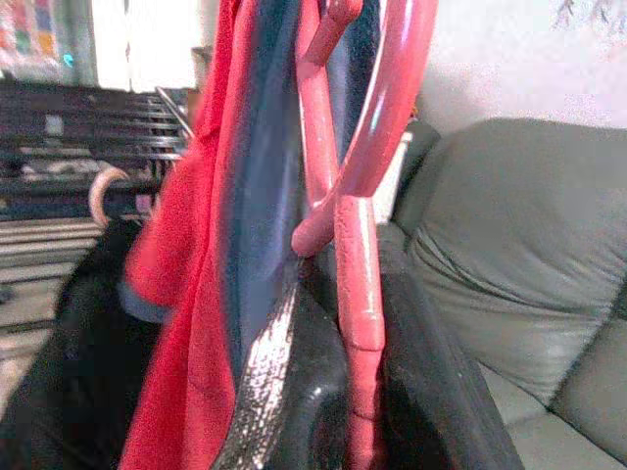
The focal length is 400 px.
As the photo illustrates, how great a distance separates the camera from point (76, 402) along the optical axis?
1.134 feet

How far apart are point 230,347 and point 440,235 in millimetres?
930

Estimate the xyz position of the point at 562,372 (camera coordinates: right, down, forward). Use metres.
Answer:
(0.489, 0.278, 0.764)

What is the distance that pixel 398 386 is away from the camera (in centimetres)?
5.6

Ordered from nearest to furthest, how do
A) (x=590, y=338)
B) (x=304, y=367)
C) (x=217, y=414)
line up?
1. (x=304, y=367)
2. (x=217, y=414)
3. (x=590, y=338)

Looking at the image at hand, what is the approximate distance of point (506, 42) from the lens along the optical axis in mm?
1071

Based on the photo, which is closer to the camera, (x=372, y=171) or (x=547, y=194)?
(x=372, y=171)

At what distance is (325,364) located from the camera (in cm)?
5.7

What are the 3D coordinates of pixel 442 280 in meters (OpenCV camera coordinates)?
(0.303, 0.116, 0.922)

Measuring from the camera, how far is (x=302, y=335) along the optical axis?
0.06 m

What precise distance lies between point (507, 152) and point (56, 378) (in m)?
0.94

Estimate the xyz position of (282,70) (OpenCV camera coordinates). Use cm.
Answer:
(-0.9, -4.7, 11.4)

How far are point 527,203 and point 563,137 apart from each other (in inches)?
6.57

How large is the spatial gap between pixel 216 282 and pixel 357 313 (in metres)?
0.05

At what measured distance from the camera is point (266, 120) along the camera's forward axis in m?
0.12

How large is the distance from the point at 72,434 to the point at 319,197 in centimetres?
38.0

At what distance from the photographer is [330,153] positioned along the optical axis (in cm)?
9.5

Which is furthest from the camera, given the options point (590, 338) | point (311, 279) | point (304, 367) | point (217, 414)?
point (590, 338)

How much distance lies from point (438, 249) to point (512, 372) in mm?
309

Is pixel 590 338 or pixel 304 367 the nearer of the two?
pixel 304 367

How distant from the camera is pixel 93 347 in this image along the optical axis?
0.36 m

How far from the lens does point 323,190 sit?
8.6 centimetres

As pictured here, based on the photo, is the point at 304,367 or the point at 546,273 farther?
the point at 546,273
